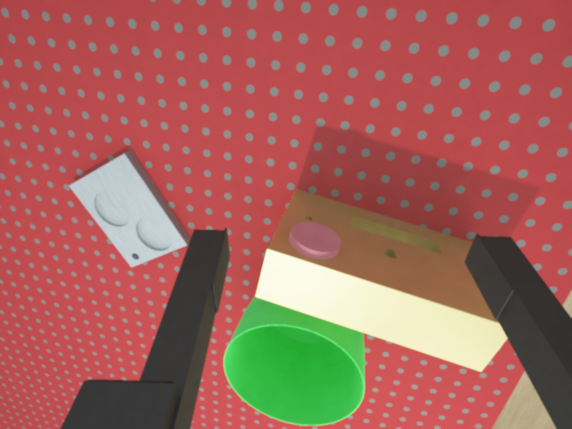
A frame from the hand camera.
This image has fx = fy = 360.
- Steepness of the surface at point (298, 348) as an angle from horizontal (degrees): 80°
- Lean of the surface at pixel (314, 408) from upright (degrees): 1°
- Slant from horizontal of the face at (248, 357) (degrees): 87°
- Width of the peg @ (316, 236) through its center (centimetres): 4.2 centimeters
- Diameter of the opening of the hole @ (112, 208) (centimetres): 4.8 centimeters
